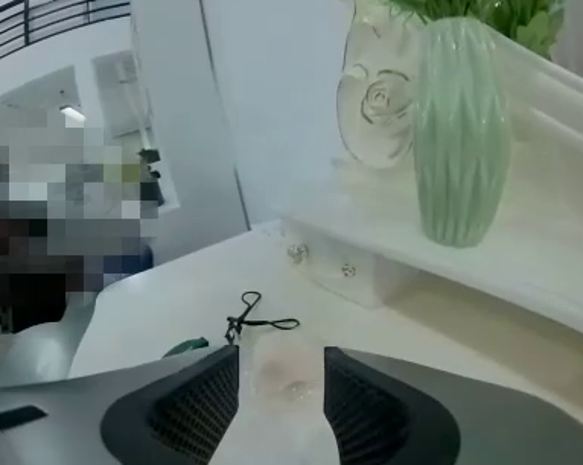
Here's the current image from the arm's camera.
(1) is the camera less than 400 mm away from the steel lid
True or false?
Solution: I don't see any steel lid in this image.
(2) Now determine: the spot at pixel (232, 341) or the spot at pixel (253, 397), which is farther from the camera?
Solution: Of the spot at pixel (232, 341) and the spot at pixel (253, 397), the camera is farther from the spot at pixel (232, 341).
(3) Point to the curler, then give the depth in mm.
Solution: (261, 322), 211 mm
